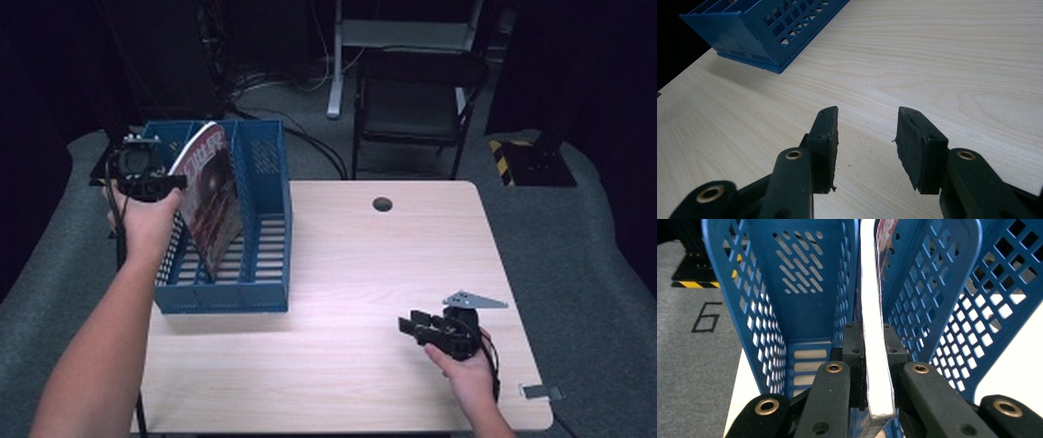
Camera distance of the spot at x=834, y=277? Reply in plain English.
As far as I can tell, the spot at x=834, y=277 is 24.6cm from the camera.

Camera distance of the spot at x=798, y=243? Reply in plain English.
As far as I can tell, the spot at x=798, y=243 is 20.3cm from the camera.

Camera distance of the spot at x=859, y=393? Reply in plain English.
As far as I can tell, the spot at x=859, y=393 is 8.3cm from the camera.

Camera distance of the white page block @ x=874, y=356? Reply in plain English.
As far as I can tell, the white page block @ x=874, y=356 is 7.6cm from the camera.

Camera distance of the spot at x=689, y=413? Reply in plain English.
As far as I can tell, the spot at x=689, y=413 is 83.2cm from the camera.

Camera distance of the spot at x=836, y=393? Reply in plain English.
As far as I can tell, the spot at x=836, y=393 is 6.1cm from the camera.

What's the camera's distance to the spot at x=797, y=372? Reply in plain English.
The estimated depth of the spot at x=797, y=372 from the camera is 34.0cm.

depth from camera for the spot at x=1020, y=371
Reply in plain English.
Relative to the camera, the spot at x=1020, y=371 sits at a depth of 38.8cm.

